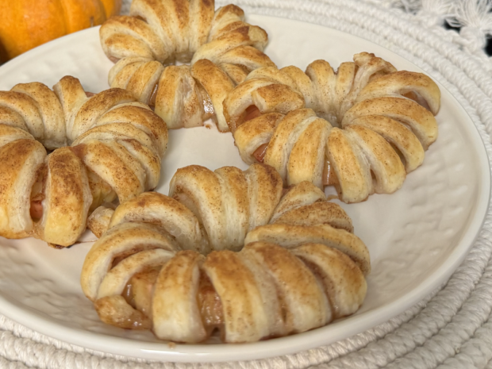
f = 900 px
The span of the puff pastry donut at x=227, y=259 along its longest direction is 96 millimeters.
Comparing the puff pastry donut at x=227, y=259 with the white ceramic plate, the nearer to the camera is the puff pastry donut.
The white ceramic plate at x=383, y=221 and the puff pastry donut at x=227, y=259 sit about 85 millimeters from each other.
